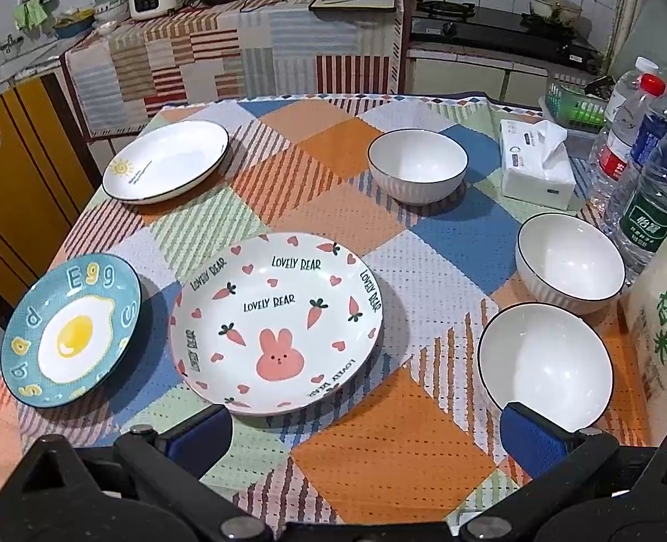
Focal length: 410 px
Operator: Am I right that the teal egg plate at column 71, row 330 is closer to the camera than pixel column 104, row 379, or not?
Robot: Nope
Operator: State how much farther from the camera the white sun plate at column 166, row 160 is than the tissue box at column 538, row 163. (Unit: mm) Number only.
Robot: 139
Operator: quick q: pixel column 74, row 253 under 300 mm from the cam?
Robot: Nope
